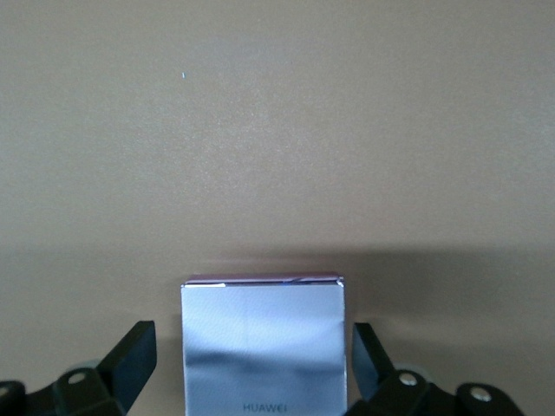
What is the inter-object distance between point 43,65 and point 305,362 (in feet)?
0.66

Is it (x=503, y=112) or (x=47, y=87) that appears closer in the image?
(x=503, y=112)

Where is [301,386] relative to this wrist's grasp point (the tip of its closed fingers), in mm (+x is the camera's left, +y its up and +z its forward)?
(-20, -18, -17)

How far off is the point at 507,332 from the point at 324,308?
0.291 feet

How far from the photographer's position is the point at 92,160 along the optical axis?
0.18 m

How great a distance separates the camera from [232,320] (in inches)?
5.91

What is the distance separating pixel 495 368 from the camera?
0.16 meters

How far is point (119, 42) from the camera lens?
6.84 inches

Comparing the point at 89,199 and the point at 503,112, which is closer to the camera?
the point at 503,112

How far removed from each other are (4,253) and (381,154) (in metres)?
0.21

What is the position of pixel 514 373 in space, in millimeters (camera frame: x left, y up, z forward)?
(-110, -77, 156)

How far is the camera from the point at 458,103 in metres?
0.16

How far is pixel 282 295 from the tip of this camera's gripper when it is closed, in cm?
2.9

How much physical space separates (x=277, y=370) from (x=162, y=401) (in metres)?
0.07

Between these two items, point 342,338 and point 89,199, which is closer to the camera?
point 342,338

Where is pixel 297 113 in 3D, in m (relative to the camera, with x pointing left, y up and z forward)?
(-0.008, 0.047, 0.165)

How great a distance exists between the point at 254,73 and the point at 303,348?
13.3cm

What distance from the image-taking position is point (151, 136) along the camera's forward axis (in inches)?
6.78

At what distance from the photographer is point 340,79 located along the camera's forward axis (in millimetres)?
162

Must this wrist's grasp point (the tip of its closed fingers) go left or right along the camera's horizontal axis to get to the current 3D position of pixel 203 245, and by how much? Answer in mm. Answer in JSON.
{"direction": "left", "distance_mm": 28}

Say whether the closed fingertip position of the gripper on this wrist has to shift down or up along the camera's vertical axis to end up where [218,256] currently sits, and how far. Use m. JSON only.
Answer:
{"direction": "up", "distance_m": 0.036}

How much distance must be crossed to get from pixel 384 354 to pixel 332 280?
0.128 ft

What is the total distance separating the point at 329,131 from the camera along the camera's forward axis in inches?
6.43

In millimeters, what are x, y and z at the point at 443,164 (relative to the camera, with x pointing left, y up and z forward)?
(-78, 21, 158)

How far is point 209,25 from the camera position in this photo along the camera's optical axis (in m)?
0.17
